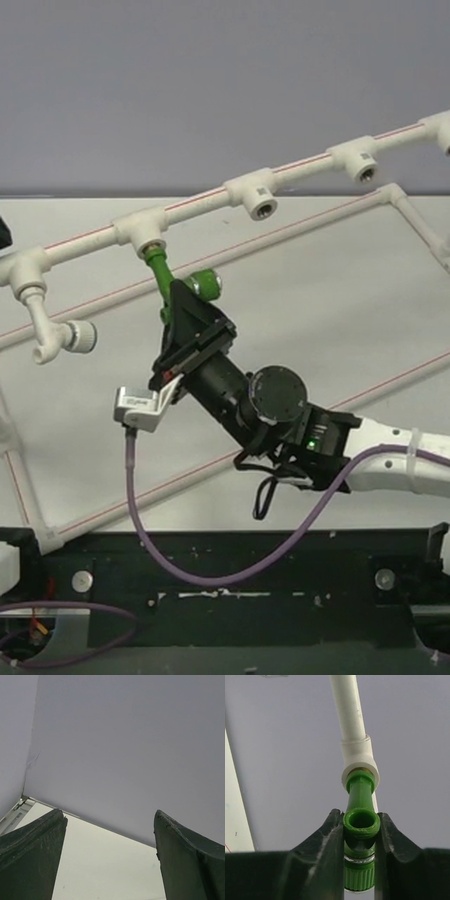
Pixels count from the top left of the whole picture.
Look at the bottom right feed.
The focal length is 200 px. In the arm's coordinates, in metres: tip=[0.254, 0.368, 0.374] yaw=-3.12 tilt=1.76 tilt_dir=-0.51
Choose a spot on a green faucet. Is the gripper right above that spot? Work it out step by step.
Green faucet: pixel (360, 792)
Where the gripper would land: (361, 811)
Error right in the image ≈ -0.016 m
Error up in the image ≈ 0.013 m
Image right, in the arm's axes = (cos(yaw), sin(yaw)) = (cos(-3.12), sin(-3.12)) = (-1.000, -0.022)
Image up, in the arm's axes = (-sin(yaw), cos(yaw)) = (0.022, -1.000)
Move = error right × image right + error up × image up = -0.016 × (-1.000, -0.022) + 0.013 × (0.022, -1.000) = (0.016, -0.013) m
Target = tip + move = (0.254, 0.368) + (0.016, -0.013) = (0.270, 0.355) m
Distance to move = √(0.016² + (-0.013)²) = 0.021 m
Lined up (within 0.02 m)? 0.021 ≥ 0.02, so no
